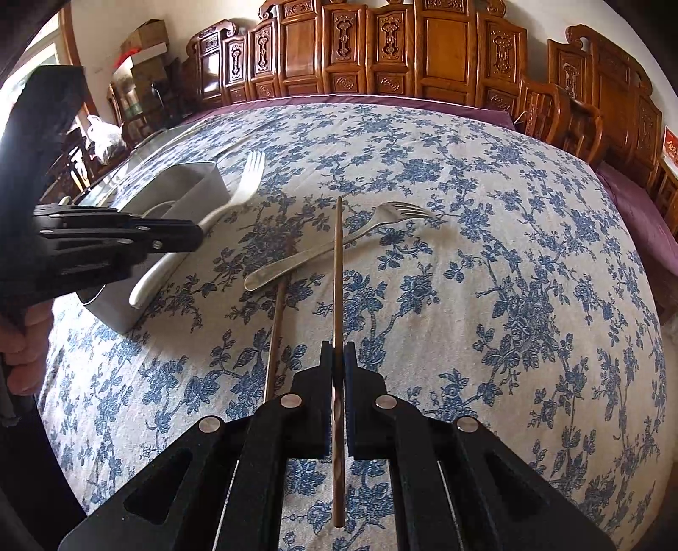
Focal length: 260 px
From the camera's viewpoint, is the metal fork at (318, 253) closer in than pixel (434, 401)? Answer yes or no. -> no
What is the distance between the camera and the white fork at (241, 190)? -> ~29.2 centimeters
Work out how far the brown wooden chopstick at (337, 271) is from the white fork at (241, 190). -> ~21.0 centimeters
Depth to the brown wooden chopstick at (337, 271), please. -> ~15.6 centimeters
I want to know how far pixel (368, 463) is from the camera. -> ~12.1 centimeters
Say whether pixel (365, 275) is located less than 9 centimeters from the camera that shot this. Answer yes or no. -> no
